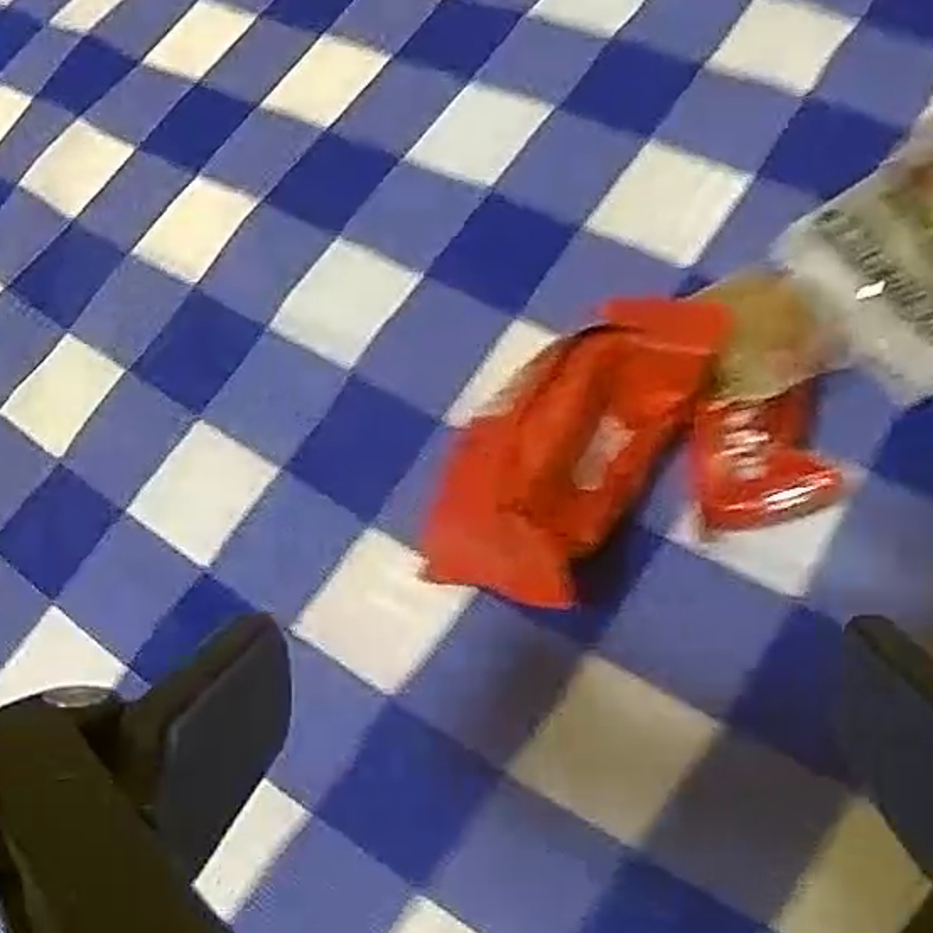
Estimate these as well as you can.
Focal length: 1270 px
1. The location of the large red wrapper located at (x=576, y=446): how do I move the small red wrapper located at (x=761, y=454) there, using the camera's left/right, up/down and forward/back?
33mm to the left, 2mm up, 1mm forward
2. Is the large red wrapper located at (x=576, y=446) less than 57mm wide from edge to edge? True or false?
true
